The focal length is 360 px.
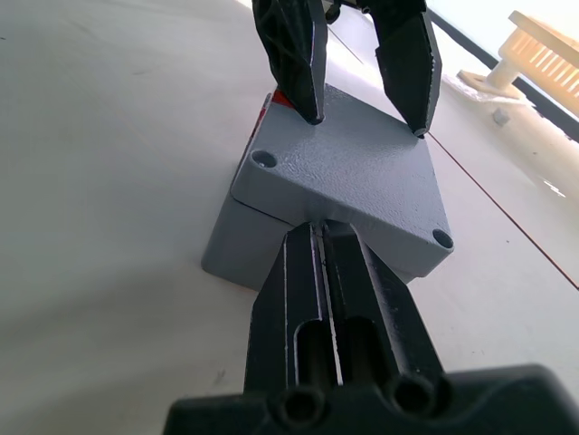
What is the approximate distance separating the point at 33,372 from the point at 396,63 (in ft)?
0.578

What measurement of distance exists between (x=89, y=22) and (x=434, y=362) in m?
0.273

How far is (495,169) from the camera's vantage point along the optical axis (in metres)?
0.329

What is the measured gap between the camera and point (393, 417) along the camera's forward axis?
4.9 centimetres

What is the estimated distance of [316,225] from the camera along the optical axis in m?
0.105

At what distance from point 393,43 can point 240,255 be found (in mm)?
115

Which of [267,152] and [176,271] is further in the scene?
[176,271]

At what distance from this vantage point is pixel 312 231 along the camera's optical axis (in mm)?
103

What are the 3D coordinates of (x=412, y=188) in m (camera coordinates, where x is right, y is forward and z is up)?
(0.041, 0.118, 0.010)

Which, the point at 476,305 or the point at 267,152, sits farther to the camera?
the point at 476,305

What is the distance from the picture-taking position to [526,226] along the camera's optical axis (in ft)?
0.912

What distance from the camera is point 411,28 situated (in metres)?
0.146

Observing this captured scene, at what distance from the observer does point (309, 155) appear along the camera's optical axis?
10.6 centimetres

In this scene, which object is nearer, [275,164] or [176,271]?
[275,164]

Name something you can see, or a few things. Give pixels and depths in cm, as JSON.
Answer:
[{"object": "lid", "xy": [348, 177], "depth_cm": 10.7}, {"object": "box wall", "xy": [230, 248], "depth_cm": 11.7}]

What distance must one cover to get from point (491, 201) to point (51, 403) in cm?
30.4

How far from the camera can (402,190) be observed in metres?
0.114

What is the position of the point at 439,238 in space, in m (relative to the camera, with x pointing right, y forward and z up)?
(0.046, 0.110, -0.007)
